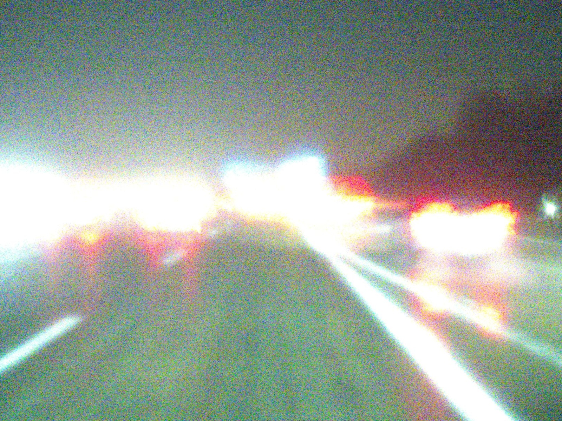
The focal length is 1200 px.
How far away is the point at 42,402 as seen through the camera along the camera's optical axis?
27.9ft

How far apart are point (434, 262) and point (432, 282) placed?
4.16 metres

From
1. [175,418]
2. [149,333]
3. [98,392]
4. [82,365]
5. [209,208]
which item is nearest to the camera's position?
[175,418]

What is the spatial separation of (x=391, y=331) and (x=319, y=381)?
391 centimetres

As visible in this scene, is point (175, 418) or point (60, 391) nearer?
point (175, 418)

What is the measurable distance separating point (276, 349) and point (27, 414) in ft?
12.0

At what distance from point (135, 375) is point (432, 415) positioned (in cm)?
273

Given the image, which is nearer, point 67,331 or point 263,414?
point 263,414

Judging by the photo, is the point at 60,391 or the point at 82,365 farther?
the point at 82,365

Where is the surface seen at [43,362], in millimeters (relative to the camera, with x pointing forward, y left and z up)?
(10421, 2059, -1304)

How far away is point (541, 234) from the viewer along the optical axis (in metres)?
23.7

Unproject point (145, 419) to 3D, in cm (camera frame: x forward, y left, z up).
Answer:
(793, 89, -137)

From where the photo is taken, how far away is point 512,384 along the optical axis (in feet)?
30.3

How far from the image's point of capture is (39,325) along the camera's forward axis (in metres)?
13.1

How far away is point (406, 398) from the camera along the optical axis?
869cm

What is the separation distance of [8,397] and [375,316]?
6.50m

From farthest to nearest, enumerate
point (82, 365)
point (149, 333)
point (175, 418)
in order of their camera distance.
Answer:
point (149, 333), point (82, 365), point (175, 418)

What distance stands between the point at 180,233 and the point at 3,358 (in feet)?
104

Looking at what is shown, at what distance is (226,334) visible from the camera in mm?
12307

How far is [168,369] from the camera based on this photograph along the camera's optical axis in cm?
994

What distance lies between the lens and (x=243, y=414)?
791 cm

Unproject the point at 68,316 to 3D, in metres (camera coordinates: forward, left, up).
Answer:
(13.79, 2.43, -1.21)

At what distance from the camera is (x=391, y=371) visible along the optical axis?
1002cm
